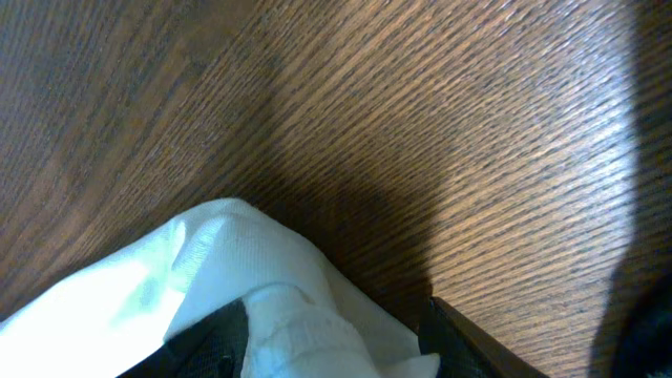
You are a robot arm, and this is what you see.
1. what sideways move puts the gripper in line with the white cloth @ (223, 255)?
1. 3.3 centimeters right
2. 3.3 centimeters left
2. 3.3 centimeters left
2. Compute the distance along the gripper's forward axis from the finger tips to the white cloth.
1.2 centimeters
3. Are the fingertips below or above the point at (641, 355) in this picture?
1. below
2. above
2. above
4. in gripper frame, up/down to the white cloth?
1.1 centimeters up
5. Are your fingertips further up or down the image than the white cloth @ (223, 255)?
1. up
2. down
2. down
